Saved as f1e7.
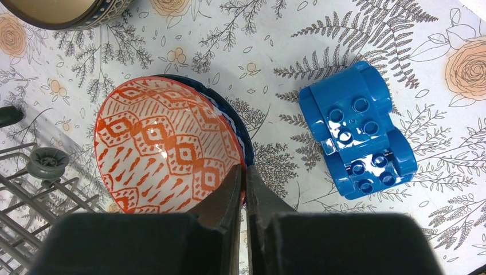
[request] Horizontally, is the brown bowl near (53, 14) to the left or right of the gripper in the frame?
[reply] Left.
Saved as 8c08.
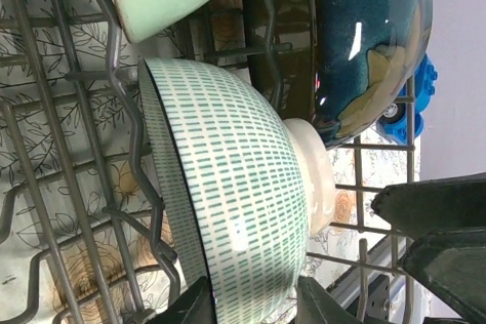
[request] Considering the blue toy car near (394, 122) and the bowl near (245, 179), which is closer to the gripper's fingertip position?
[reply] The bowl.
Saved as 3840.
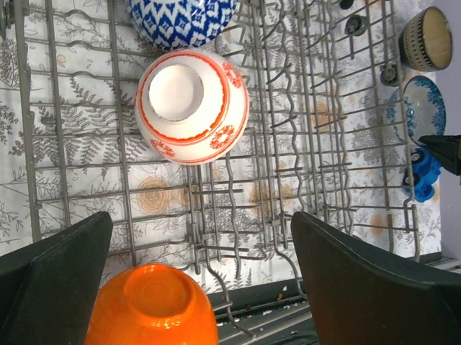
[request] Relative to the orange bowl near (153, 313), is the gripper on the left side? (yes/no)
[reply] No.
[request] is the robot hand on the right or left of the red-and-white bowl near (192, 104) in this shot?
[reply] Right.
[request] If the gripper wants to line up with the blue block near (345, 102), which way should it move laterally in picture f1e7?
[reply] Right.
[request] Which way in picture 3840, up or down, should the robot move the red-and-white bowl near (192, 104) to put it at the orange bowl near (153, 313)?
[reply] Down.
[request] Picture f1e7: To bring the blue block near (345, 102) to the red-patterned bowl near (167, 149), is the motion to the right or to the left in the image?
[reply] Left.
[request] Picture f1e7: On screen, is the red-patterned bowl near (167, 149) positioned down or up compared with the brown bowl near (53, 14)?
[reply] Down.
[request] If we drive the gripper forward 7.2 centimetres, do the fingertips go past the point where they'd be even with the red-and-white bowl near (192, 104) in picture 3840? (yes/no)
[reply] No.
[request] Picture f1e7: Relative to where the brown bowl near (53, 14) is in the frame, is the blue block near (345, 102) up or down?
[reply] Down.
